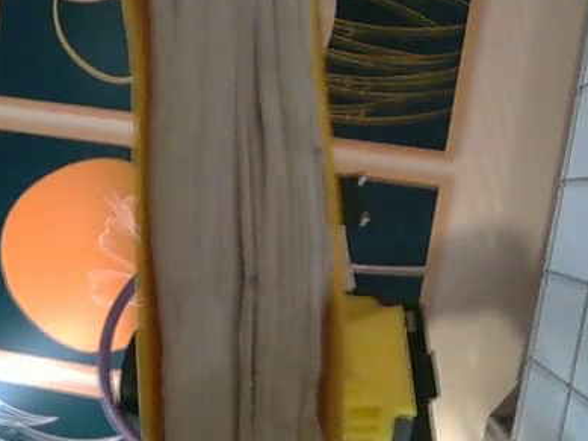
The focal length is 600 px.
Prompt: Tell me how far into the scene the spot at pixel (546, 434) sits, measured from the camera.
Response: About 0.62 m

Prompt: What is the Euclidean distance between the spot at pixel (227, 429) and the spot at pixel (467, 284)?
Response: About 0.75 m

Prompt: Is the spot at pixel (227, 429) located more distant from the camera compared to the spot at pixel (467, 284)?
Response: No

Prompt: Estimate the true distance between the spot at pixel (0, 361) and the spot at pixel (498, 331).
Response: About 0.66 m

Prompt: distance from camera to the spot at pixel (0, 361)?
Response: About 0.77 m

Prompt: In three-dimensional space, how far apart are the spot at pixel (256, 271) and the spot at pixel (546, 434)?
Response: About 0.64 m

